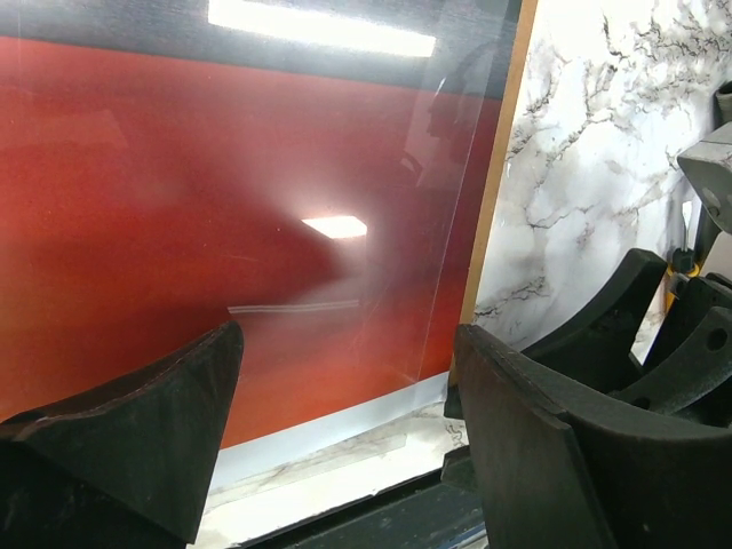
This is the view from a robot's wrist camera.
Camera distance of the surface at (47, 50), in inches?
4.0 inches
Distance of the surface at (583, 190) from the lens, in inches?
9.6 inches
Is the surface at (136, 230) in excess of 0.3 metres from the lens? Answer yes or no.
No
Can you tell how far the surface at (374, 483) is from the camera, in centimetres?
23.4 centimetres
